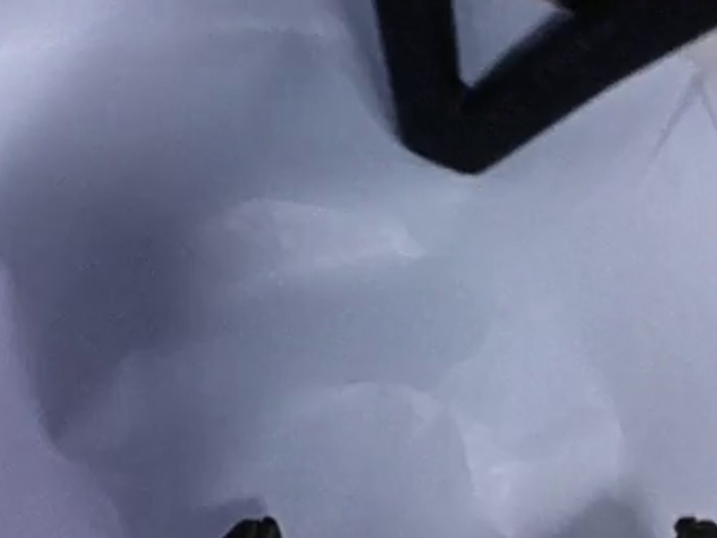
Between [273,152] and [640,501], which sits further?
[273,152]

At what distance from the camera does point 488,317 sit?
12.9 centimetres

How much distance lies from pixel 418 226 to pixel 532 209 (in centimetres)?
2.1

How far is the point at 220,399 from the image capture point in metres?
0.129

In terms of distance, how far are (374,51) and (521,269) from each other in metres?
0.053

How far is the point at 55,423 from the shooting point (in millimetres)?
130

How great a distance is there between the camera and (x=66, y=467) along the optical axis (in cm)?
12.8

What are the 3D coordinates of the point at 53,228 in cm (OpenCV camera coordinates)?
(-6.3, -0.7, 13.9)

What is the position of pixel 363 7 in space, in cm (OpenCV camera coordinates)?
(0.0, -5.4, 14.3)

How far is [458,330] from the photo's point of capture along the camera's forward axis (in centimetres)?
12.9

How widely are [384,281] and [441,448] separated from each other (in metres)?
0.032

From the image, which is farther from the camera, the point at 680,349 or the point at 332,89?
the point at 332,89

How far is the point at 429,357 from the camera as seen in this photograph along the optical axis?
128mm

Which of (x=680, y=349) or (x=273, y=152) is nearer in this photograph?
(x=680, y=349)

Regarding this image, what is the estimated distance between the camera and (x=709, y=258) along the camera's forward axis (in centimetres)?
11.7

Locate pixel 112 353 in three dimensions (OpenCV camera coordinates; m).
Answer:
(-0.047, 0.017, 0.132)

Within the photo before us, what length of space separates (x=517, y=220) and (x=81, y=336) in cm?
8.6

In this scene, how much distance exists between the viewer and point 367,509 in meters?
0.123

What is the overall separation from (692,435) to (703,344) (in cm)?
1.7

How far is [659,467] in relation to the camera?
0.388ft

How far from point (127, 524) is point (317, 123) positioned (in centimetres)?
8.5
